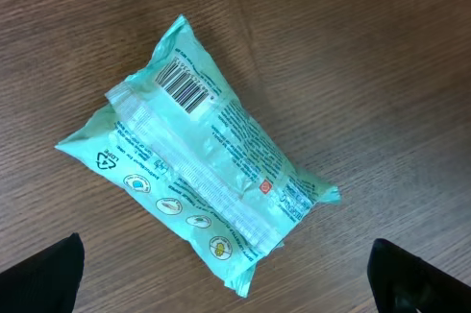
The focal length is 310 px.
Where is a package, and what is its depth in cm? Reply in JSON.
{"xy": [174, 141], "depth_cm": 13.4}
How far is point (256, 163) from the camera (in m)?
0.143
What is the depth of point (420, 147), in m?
0.216
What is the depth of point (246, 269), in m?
0.165
